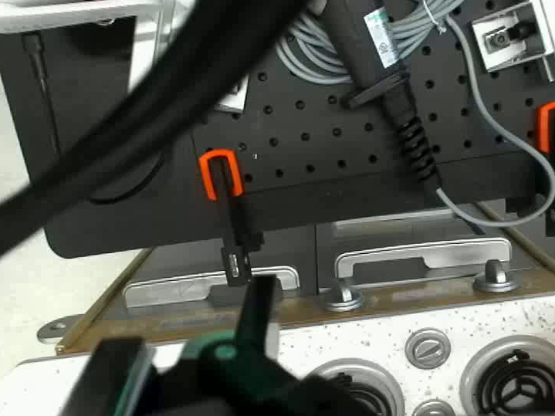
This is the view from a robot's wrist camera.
### Let me know the depth of the spot at pixel [411, 194]. [centimetres]
46.0

### What depth would a depth sensor at the camera report for the stove at [346, 344]? [centimetres]
66.9

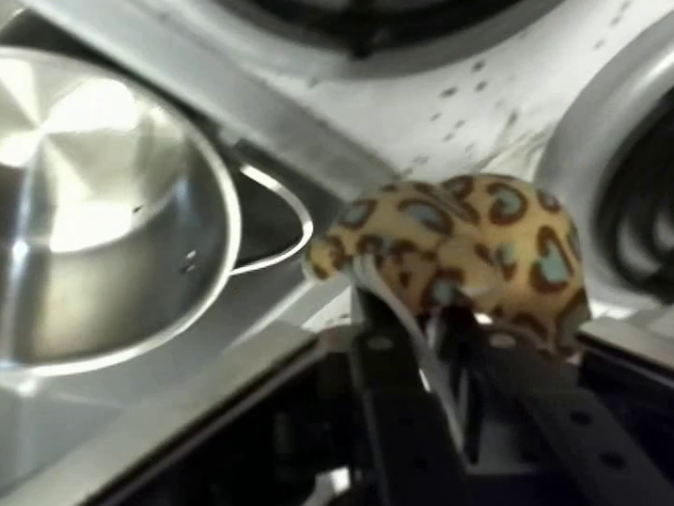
### Let me know the depth of the spot at pixel [192, 211]. [centimetres]
24.4

### What depth would a depth sensor at the camera report for the spot at pixel [663, 316]? [centimetres]
29.0

